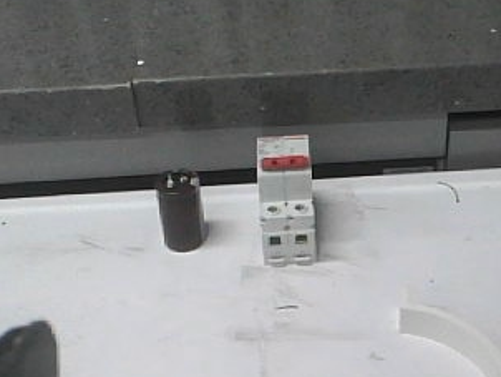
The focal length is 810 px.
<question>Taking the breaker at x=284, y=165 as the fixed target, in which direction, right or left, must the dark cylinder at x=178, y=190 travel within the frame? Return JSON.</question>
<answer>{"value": "right"}</answer>
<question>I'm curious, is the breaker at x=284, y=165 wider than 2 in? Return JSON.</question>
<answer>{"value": false}</answer>
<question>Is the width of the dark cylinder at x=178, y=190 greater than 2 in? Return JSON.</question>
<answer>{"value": false}</answer>
